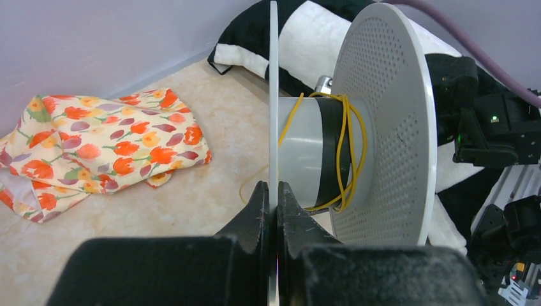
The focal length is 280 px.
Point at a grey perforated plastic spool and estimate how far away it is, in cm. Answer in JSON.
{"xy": [382, 76], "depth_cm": 15.4}
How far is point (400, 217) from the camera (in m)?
0.132
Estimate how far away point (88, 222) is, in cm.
45.5
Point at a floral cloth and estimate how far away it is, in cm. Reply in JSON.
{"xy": [88, 145], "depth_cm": 43.9}
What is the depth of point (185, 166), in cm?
49.4
